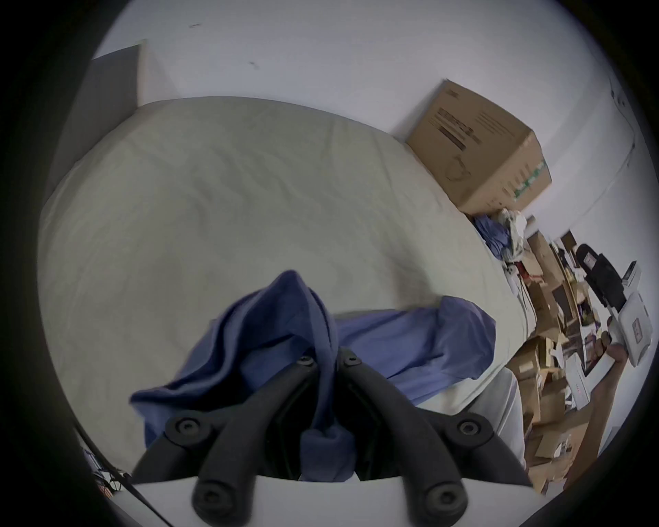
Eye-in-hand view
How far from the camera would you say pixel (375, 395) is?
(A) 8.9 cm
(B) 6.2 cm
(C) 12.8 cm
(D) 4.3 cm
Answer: B
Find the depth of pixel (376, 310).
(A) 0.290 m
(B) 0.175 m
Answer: A
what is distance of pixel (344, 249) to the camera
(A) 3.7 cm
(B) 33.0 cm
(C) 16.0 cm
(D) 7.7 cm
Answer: B
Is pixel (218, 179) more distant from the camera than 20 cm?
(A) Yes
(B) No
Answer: A
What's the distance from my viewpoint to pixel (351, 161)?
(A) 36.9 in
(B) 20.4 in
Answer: B
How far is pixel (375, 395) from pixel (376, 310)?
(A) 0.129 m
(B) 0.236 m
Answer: B
